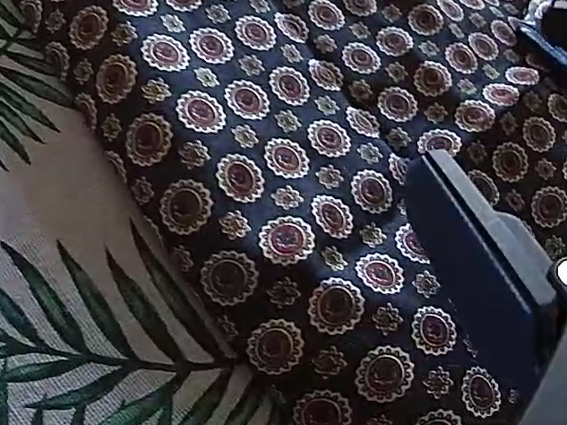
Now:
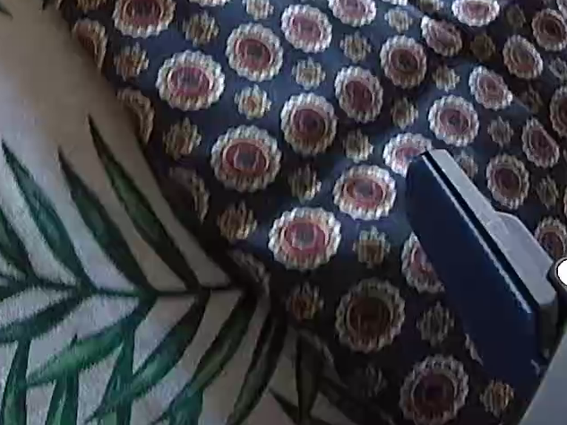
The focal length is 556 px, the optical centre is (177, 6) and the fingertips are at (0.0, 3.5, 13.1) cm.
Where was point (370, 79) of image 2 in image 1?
[341, 205]
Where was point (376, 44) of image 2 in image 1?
[348, 175]
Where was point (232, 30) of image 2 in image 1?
[222, 157]
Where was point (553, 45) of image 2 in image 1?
[540, 146]
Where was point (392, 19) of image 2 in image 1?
[364, 153]
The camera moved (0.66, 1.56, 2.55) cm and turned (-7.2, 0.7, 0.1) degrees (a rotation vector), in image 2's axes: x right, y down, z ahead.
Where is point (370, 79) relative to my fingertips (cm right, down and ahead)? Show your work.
Match in image 1: (341, 205)
Lens distortion: too large to triangulate
Estimated depth ≈ 13.7 cm
Right of the camera ≈ 5.0 cm
Down from the camera ≈ 1.9 cm
Offset = (right, down, depth) − fingertips = (5.0, 1.9, 13.7) − (0.0, 3.5, 13.1) = (5.0, -1.6, 0.6) cm
Would closing now pinch that exact spot? no
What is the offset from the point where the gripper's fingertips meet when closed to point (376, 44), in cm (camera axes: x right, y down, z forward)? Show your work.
Match in image 1: (348, 175)
Lens distortion: too large to triangulate
Estimated depth ≈ 14.4 cm
Right of the camera ≈ 5.4 cm
Down from the camera ≈ 1.0 cm
Offset = (right, down, depth) − fingertips = (5.4, 1.0, 14.4) − (0.0, 3.5, 13.1) = (5.4, -2.5, 1.3) cm
Would closing now pinch that exact spot? no
